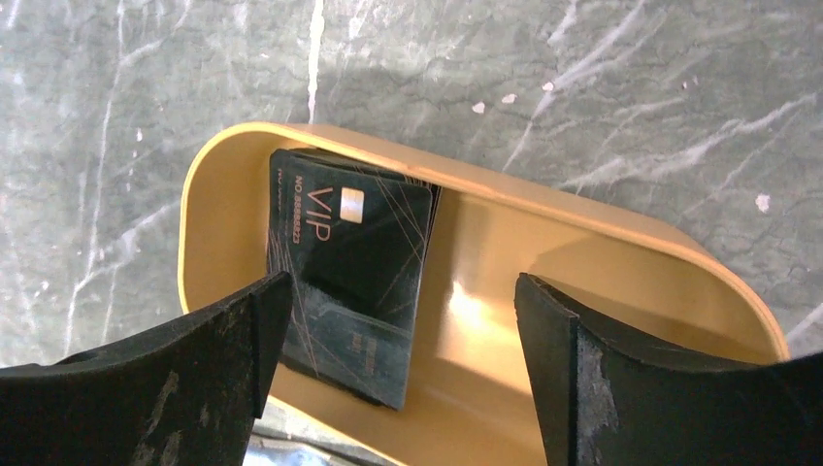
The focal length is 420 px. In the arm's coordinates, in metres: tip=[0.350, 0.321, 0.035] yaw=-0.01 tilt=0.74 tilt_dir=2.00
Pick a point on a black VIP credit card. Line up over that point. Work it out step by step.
Black VIP credit card: pixel (352, 211)
Where the gripper would land: (402, 283)
Gap right in the image ≈ -0.015 m
Gap up in the image ≈ 0.026 m
Image right, in the arm's axes = (cos(yaw), sin(yaw)) = (cos(-0.01), sin(-0.01)) = (1.000, -0.010)
Image up, in the arm's axes = (-sin(yaw), cos(yaw)) = (0.010, 1.000)
Move = gap right × image right + gap up × image up = -0.015 × (1.000, -0.010) + 0.026 × (0.010, 1.000) = (-0.015, 0.026) m
Goal = tip + move = (0.350, 0.321) + (-0.015, 0.026) = (0.335, 0.347) m
Length of the move = √((-0.015)² + 0.026²) = 0.030 m
Lined up already (within 0.02 m)? 0.030 ≥ 0.02, so no
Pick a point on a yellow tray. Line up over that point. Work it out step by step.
Yellow tray: pixel (515, 227)
Where the gripper would land: (402, 283)
Gap right in the image ≈ 0.035 m
Gap up in the image ≈ 0.018 m
Image right, in the arm's axes = (cos(yaw), sin(yaw)) = (cos(-0.01), sin(-0.01)) = (1.000, -0.010)
Image up, in the arm's axes = (-sin(yaw), cos(yaw)) = (0.010, 1.000)
Move = gap right × image right + gap up × image up = 0.035 × (1.000, -0.010) + 0.018 × (0.010, 1.000) = (0.035, 0.018) m
Goal = tip + move = (0.350, 0.321) + (0.035, 0.018) = (0.385, 0.339) m
Length of the move = √(0.035² + 0.018²) = 0.039 m
Lined up already (within 0.02 m)? 0.039 ≥ 0.02, so no
